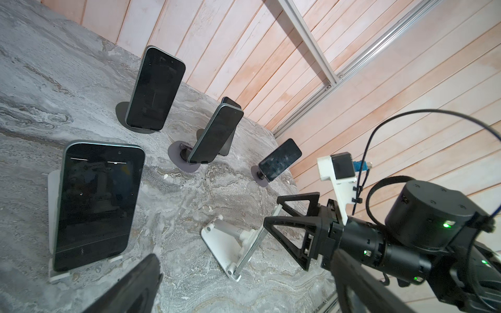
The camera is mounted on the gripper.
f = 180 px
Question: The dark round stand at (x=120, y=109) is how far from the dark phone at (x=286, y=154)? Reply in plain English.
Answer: About 46.1 centimeters.

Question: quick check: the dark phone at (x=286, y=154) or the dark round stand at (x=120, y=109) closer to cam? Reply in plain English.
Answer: The dark round stand.

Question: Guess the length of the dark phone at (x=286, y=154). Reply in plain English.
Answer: 14.6 centimeters or so.

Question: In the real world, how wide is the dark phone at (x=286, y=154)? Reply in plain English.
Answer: Best guess: 6.9 centimeters.

